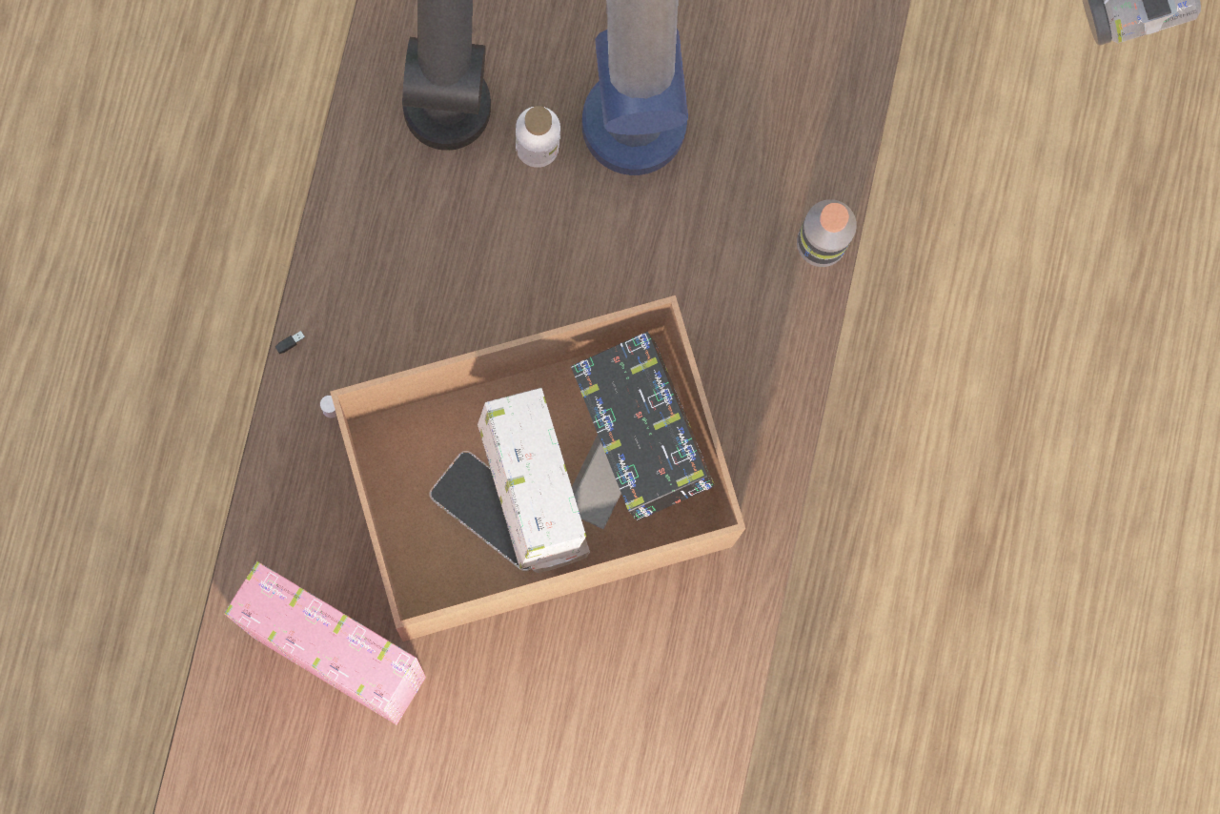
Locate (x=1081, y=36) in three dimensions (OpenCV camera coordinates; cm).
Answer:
(70.5, -55.4, 390.1)

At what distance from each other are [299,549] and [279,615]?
310 mm

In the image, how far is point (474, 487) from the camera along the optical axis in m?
2.896

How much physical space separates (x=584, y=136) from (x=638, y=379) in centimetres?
34.9

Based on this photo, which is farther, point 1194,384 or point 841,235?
point 1194,384

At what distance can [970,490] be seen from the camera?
3.779 metres

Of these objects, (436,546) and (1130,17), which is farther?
(436,546)

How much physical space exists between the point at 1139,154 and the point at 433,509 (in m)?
1.468

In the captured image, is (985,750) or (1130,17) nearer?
(1130,17)

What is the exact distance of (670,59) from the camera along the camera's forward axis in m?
2.670

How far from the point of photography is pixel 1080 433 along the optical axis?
3800 millimetres

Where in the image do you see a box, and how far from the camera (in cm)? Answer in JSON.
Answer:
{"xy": [326, 642], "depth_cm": 257.9}

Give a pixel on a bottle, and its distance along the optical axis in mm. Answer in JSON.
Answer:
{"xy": [538, 136], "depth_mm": 2879}

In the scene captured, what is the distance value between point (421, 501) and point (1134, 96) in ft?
4.959

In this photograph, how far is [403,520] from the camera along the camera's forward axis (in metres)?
2.895

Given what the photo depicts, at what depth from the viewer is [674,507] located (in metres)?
2.909

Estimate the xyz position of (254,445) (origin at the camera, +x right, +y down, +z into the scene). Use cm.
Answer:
(-39.6, 4.3, 290.6)

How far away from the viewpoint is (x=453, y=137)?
9.638 ft

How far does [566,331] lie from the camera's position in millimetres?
2768
